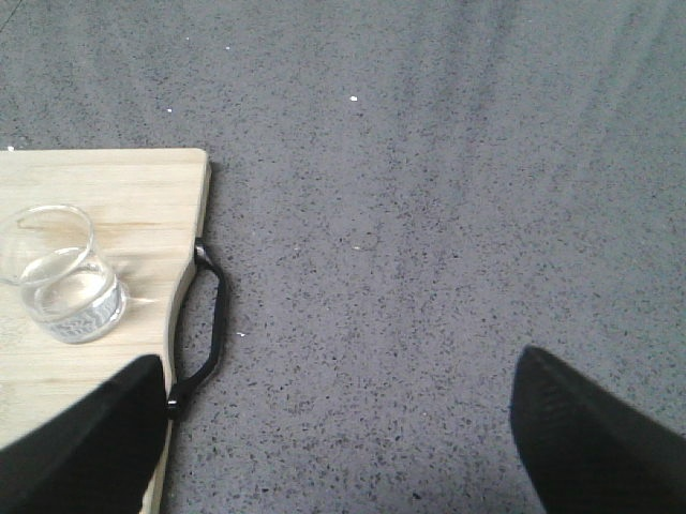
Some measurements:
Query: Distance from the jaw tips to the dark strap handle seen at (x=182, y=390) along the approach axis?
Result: about 5.2in
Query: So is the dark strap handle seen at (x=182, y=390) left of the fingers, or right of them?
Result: left
